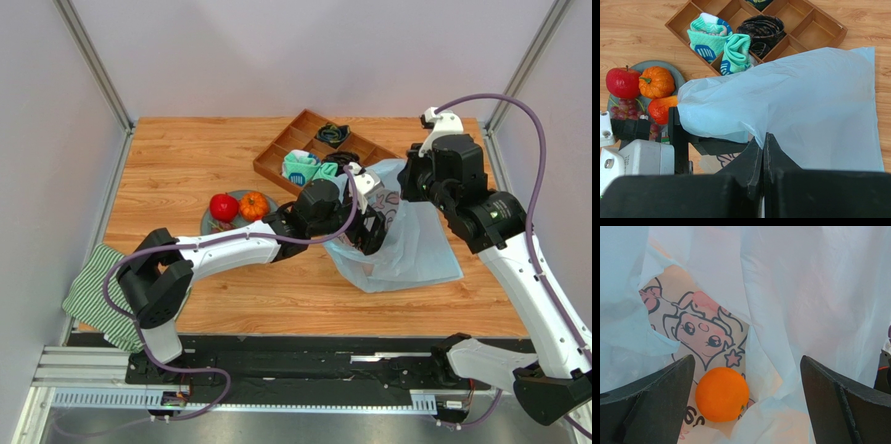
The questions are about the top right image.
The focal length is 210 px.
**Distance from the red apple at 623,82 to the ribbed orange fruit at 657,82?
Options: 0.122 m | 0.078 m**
0.078 m

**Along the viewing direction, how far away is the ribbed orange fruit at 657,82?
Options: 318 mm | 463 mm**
463 mm

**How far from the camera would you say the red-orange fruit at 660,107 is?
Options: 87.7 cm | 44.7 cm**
44.7 cm

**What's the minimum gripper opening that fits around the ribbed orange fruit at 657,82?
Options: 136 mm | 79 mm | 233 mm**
79 mm

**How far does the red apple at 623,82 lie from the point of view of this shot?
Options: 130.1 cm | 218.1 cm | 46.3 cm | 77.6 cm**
46.3 cm

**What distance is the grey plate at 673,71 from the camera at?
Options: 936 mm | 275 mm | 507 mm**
507 mm

